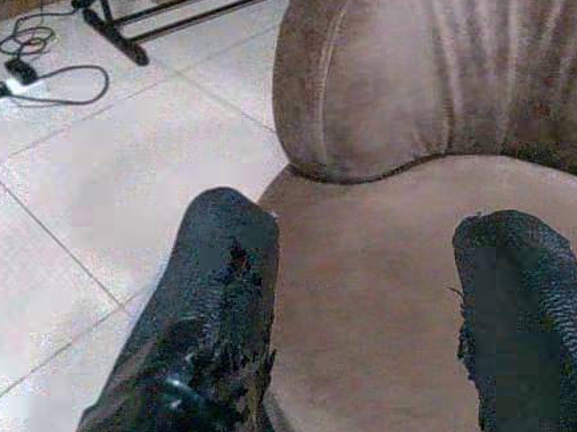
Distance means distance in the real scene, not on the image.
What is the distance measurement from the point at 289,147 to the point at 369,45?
163 millimetres

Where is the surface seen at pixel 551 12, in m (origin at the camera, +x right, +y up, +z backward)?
(0.318, 0.246, -0.619)

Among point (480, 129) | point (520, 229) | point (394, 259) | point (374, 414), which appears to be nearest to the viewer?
point (520, 229)

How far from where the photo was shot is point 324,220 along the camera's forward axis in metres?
0.648

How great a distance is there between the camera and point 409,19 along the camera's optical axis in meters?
0.601

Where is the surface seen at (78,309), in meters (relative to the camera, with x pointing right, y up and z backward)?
(-0.382, -0.170, -1.033)

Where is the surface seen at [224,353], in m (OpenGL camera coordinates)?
(-0.007, -0.016, -0.065)

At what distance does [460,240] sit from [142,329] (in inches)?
2.43

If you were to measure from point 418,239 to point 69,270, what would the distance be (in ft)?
2.463

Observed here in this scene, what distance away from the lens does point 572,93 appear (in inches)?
25.52

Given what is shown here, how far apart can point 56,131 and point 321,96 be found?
3.242ft

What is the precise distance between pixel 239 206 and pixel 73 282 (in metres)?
1.064

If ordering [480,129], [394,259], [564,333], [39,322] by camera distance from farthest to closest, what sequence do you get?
1. [39,322]
2. [480,129]
3. [394,259]
4. [564,333]

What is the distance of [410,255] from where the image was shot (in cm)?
59.2

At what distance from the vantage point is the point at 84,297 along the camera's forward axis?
41.34 inches

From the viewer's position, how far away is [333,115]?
62.0 cm

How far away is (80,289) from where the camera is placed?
3.483 feet

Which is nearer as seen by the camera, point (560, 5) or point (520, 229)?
point (520, 229)

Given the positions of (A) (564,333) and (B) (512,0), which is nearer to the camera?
(A) (564,333)

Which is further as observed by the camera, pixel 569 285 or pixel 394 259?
pixel 394 259

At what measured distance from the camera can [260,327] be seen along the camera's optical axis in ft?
0.244

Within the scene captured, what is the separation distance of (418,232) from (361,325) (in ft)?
0.459

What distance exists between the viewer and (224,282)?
0.236ft
